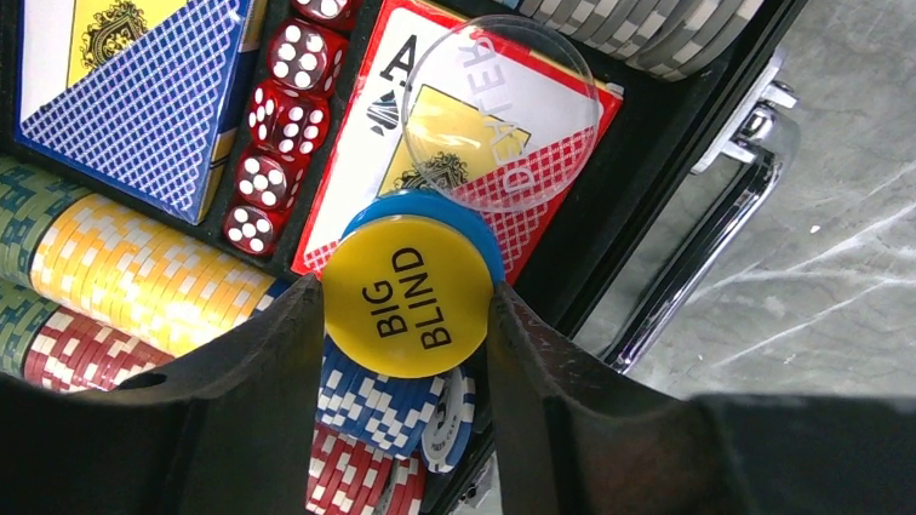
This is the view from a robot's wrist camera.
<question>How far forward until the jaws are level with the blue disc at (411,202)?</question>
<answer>Around 13 mm.</answer>
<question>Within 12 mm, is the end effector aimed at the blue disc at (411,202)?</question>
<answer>No.</answer>
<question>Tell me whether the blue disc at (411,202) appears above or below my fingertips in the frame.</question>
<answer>Above.</answer>
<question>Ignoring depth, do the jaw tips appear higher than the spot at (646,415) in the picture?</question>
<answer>Yes.</answer>
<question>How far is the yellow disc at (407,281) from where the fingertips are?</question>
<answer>Around 15 mm.</answer>
